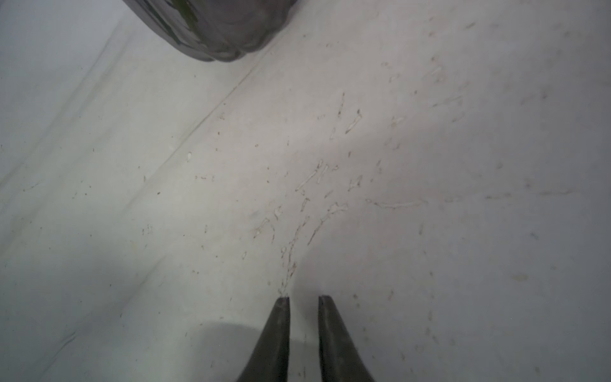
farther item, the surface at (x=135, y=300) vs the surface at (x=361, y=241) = The surface at (x=135, y=300)
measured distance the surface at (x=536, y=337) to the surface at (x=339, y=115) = 10.9cm
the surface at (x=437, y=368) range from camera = 8.4cm
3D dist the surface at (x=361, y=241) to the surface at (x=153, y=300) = 13.5cm
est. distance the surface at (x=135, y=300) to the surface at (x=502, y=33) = 23.6cm
